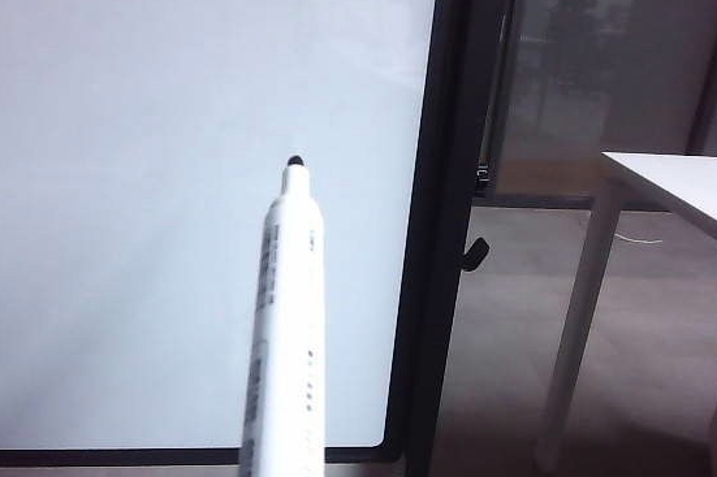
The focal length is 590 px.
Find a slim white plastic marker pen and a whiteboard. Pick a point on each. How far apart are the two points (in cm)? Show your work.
Slim white plastic marker pen: at (281, 454), depth ≈ 9.7 cm
Whiteboard: at (111, 126), depth ≈ 35.3 cm
Offset across the image ≈ 17.6 cm
Depth offset = 35.3 - 9.7 = 25.6 cm
Total distance = sqrt(offset across the image^2 + depth offset^2) = sqrt(17.6^2 + 25.6^2) = 31.1 cm
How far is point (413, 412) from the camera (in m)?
0.45
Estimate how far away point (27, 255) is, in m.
0.38
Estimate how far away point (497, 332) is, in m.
2.06
